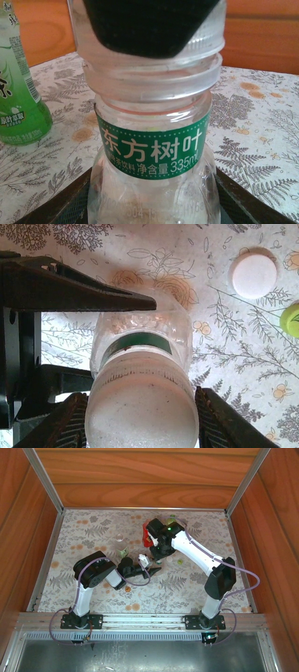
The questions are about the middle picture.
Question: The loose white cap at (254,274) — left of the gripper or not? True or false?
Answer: False.

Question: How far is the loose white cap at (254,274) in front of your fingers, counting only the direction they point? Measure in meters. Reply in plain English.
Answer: The forward distance from the fingertips along the tool axis to the loose white cap at (254,274) is 0.145m.

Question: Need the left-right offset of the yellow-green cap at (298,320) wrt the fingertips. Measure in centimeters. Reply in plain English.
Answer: The side-to-side move that centers the gripper on the yellow-green cap at (298,320) is 14.4cm to the right.

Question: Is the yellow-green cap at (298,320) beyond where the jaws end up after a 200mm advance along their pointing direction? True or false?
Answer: False.

